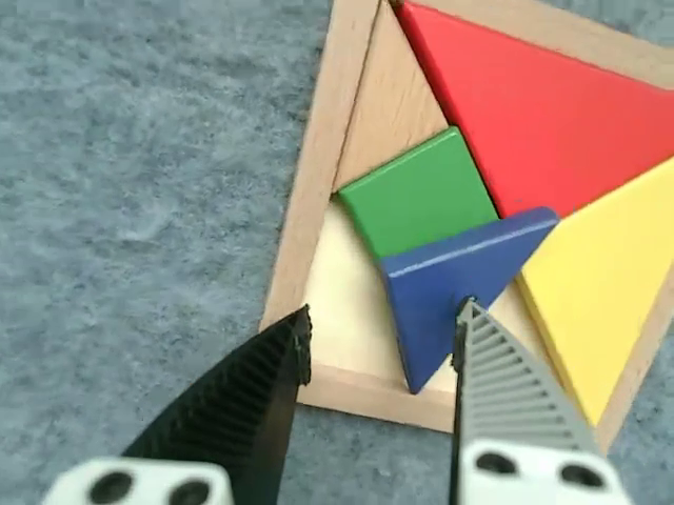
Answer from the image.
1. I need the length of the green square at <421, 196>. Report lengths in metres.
0.036
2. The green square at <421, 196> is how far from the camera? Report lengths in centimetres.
12.7
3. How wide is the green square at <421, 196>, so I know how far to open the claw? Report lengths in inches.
1.0
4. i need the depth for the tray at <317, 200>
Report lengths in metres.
0.129
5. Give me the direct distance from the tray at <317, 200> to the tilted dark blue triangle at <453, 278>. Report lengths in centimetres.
4.2
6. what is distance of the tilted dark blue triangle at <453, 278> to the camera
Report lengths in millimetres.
128
